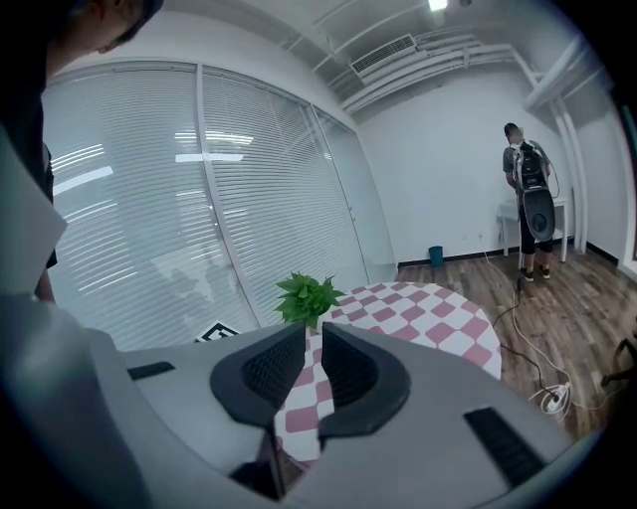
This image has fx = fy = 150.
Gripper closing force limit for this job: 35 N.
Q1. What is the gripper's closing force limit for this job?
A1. 35 N

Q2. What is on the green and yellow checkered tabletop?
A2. The checkered tabletop is actually pink and white, and there is a leafy green plant at its edge.

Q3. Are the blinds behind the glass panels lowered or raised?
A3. The blinds are lowered.

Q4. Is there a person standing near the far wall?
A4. Yes, there is.

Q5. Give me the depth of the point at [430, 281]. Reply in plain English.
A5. Depth: 170.4 cm.

